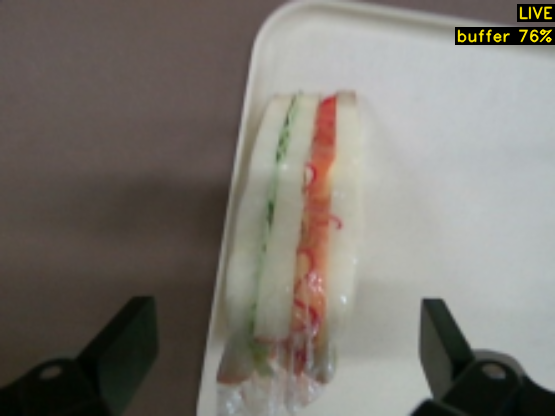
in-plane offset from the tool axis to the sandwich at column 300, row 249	Right 0.2 cm, then up 1.6 cm
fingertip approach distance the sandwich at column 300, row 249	1.4 cm
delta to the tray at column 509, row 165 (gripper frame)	Right 11.4 cm, then up 3.5 cm, then forward 9.0 cm
